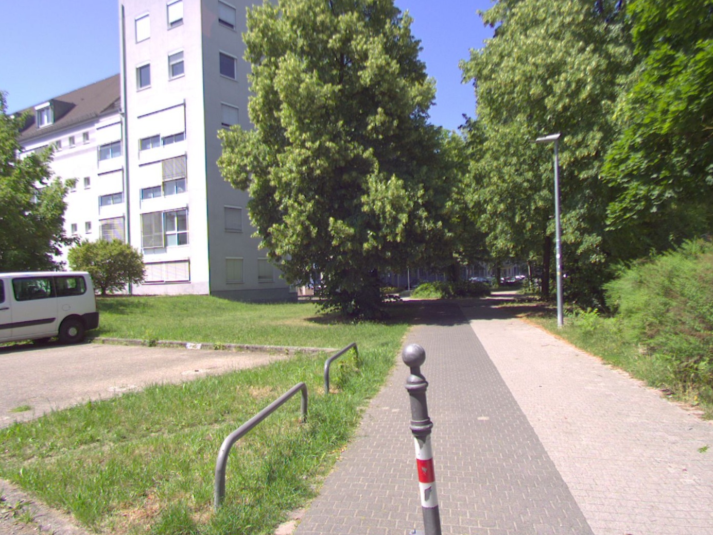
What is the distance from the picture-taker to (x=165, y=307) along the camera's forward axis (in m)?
22.9

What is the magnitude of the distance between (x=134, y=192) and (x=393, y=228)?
24.4 m

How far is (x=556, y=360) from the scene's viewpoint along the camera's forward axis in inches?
328

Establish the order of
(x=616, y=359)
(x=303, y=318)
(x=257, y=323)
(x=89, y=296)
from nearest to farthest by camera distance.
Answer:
(x=616, y=359) < (x=89, y=296) < (x=257, y=323) < (x=303, y=318)

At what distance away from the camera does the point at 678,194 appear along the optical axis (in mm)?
9145

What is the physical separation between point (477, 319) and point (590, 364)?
8.37m

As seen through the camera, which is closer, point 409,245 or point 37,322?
point 37,322

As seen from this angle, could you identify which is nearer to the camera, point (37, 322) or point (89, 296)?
point (37, 322)

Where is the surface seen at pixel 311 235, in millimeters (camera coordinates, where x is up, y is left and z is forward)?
(905, 1291, 14717)

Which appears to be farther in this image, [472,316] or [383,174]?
[472,316]

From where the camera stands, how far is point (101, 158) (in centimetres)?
3520

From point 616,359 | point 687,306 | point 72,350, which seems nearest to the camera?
point 687,306

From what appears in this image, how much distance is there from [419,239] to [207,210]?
17.5 metres

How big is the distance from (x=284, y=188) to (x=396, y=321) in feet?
18.3

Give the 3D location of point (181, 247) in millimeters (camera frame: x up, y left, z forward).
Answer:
(1131, 10521, 30567)

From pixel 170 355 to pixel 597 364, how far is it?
7.71 meters

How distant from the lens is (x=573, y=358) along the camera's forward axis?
852 centimetres

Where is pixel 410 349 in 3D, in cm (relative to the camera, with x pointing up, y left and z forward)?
(-155, -105, 1005)

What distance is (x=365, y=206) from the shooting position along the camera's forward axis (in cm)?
1435

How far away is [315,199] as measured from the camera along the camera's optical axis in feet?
52.2

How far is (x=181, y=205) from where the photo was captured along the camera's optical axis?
30624 millimetres

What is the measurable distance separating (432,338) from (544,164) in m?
6.80

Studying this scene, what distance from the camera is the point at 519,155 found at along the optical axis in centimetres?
1530
